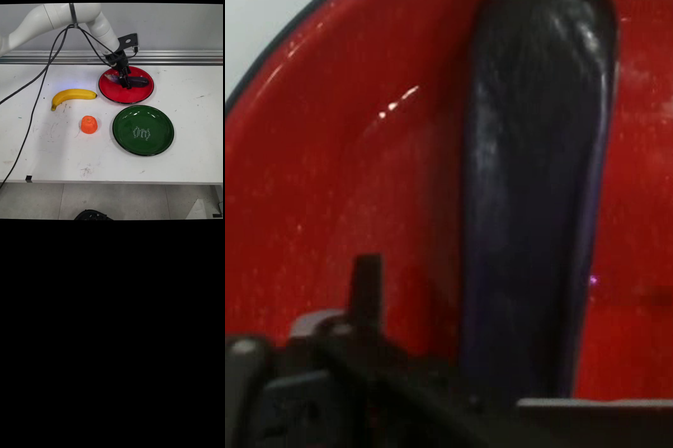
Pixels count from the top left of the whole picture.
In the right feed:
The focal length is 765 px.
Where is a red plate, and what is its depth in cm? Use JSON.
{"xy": [292, 220], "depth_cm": 22.9}
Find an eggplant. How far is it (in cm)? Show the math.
Location: (535, 169)
Opposite edges: (461, 179), (599, 191)
Size in the image = √((599 - 461)² + (191 - 179)²) = 139 px
Physical size ≈ 3.4 cm
Distance = focal length · physical size / size in the image = 765 · 3.4 / 139 = 18.7 cm
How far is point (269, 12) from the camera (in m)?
0.246
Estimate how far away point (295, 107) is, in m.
0.217
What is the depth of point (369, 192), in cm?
23.2
